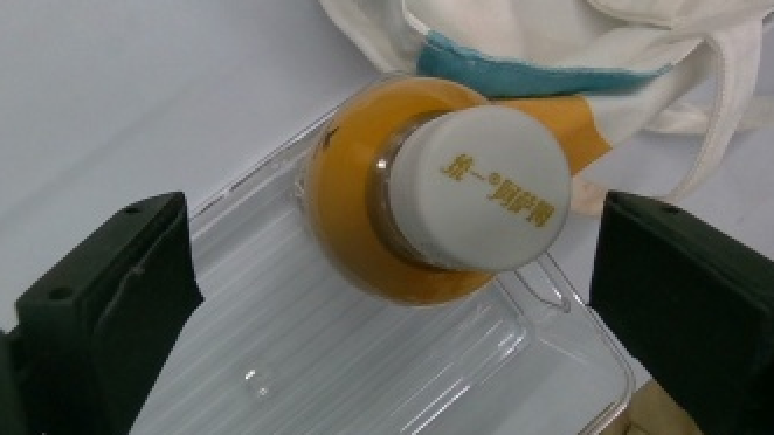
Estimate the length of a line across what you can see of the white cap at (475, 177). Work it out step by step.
Physical size ~ 2.9 cm
Edge pixels: (475, 106), (475, 270)
Size in pixels = 270 - 106 = 164 px
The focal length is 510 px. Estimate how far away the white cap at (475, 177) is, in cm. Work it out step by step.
Depth = focal length * physical size / size in pixels = 510 * 2.9 / 164 = 9.0 cm
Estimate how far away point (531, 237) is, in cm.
9.0
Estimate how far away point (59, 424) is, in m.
0.07
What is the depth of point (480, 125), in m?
0.09
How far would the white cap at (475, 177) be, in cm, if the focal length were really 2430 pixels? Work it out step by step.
Depth = focal length * physical size / size in pixels = 2430 * 2.9 / 164 = 43.0 cm
